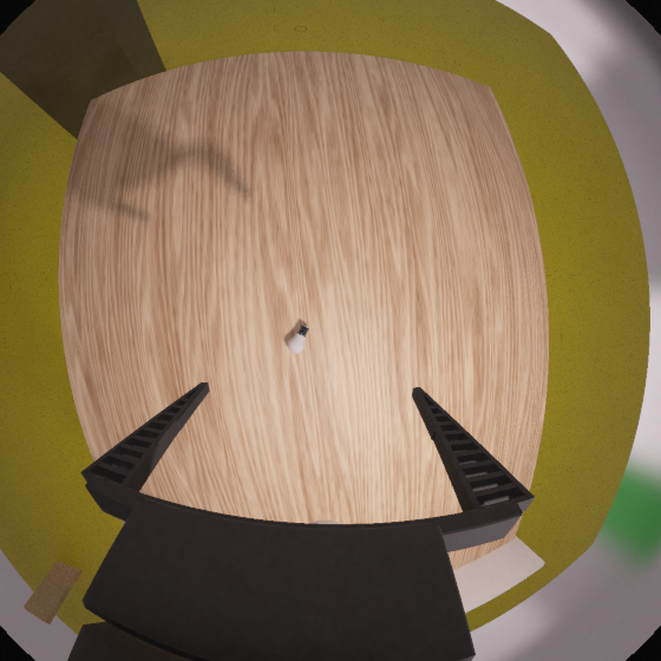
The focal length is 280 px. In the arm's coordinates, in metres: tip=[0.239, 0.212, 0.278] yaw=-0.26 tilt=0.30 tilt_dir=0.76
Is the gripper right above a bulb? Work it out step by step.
Bulb: at (298, 340)
Spot straight below the gripper: (294, 341)
Error right in the image ≈ 0.005 m
Error up in the image ≈ 0.001 m
Image right, in the arm's axes = (cos(yaw), sin(yaw)) = (cos(-0.26), sin(-0.26)) = (0.966, -0.257)
Image up, in the arm's axes = (-sin(yaw), cos(yaw)) = (0.257, 0.966)
Move = error right · image right + error up · image up = 0.005 · (0.966, -0.257) + 0.001 · (0.257, 0.966) = (0.005, 0.000) m
Goal = tip + move = (0.239, 0.212) + (0.005, 0.000) = (0.244, 0.212) m
Distance to move = √(0.005² + 0.000²) = 0.005 m
Lined up (within 0.02 m)? 0.005 < 0.02, so yes
